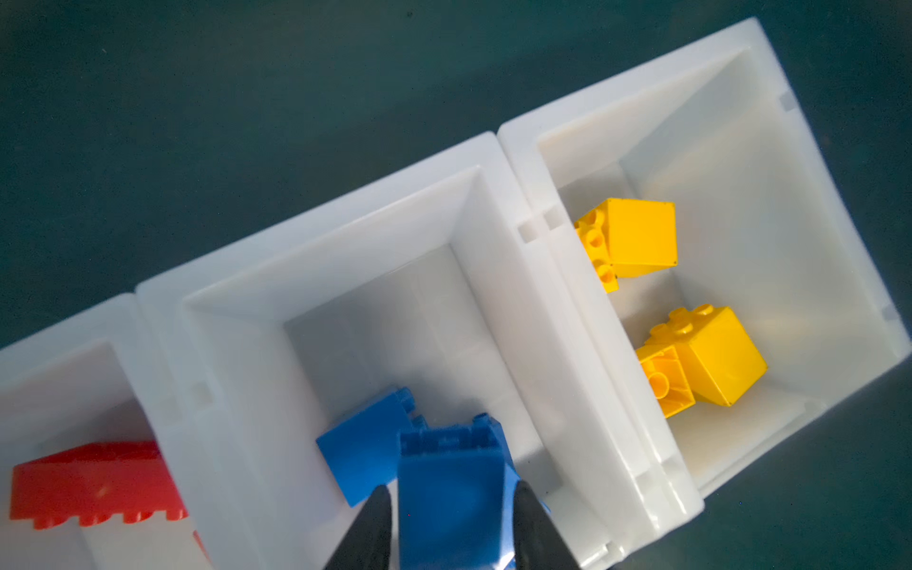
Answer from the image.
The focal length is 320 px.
After a 180-degree roll of the camera about its lens axis, is the red lego at x=96, y=481 pictured to the right or left of the small yellow plastic brick at x=723, y=365?
=> right
Once the picture is given a quarter turn to the right, is the small yellow plastic brick at x=723, y=365 positioned higher or lower than the red lego at x=96, y=481?
=> lower
If a loop walks image rows from top to bottom, which of the small yellow plastic brick at x=723, y=365 or the red lego at x=96, y=481 does it hit first?
=> the small yellow plastic brick
If the picture were mirrored top-to-bottom, would the small yellow plastic brick at x=723, y=365 then sit nearer the top edge than the red lego at x=96, y=481?
=> no
